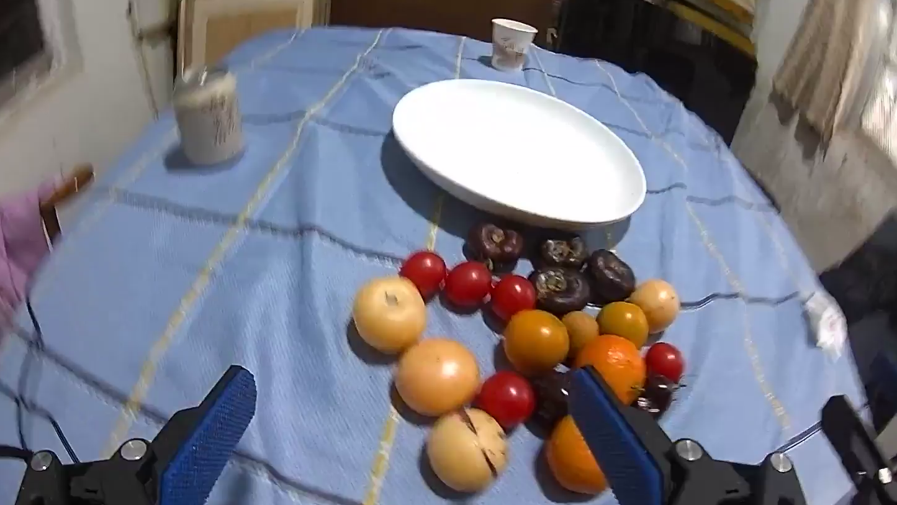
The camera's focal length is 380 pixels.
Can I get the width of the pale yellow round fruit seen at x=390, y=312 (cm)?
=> 4.0 centimeters
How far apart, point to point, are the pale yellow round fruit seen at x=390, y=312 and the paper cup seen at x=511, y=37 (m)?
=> 0.527 meters
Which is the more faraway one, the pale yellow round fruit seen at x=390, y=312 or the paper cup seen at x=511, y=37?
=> the paper cup
